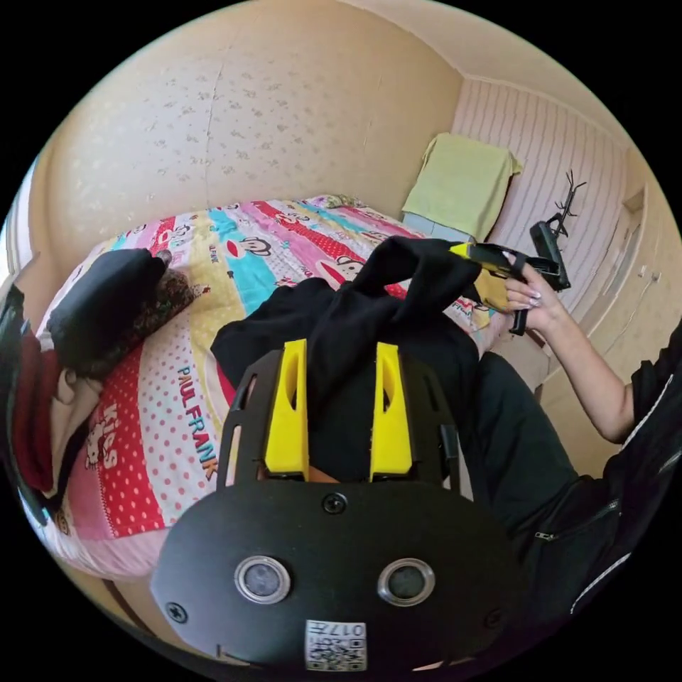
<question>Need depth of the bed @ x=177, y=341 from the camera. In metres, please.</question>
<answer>0.305 m</answer>
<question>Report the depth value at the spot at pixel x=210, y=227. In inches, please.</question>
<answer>30.3 in</answer>
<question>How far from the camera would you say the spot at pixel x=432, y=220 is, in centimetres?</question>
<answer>188.6 cm</answer>
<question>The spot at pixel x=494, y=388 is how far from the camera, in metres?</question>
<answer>0.412 m</answer>
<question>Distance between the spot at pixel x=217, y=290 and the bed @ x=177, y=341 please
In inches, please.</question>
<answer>7.1 in</answer>
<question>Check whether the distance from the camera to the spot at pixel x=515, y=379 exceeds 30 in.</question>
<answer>No</answer>
